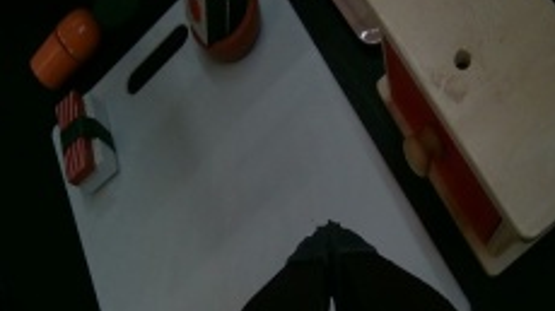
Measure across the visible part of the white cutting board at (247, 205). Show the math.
Actual size ~ 26.6 cm
Endpoints: (97, 295), (366, 134)
Apparent size = sqrt((366 - 97)**2 + (295 - 134)**2) = 313 px
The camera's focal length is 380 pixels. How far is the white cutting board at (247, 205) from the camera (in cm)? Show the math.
Depth = focal length * actual size / apparent size = 380 * 26.6 / 313 = 32.3 cm
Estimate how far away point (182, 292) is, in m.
0.322
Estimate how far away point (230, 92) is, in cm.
35.3
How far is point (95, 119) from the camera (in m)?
0.366
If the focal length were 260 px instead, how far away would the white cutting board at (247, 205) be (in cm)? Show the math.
Depth = focal length * actual size / apparent size = 260 * 26.6 / 313 = 22.1 cm
